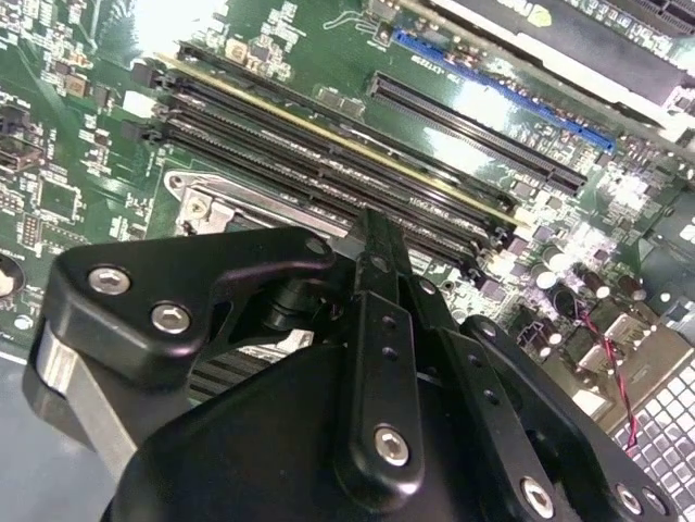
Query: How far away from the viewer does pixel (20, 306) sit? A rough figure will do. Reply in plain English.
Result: In this image, the depth of pixel (20, 306) is roughly 0.21 m.
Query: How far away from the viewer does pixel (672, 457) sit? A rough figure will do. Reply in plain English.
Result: In this image, the depth of pixel (672, 457) is roughly 0.16 m.
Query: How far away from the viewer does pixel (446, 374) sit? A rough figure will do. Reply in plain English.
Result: In this image, the depth of pixel (446, 374) is roughly 0.09 m.
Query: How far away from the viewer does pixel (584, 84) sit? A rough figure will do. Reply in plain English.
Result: In this image, the depth of pixel (584, 84) is roughly 0.09 m.
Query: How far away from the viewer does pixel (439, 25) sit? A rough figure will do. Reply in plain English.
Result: In this image, the depth of pixel (439, 25) is roughly 0.09 m.
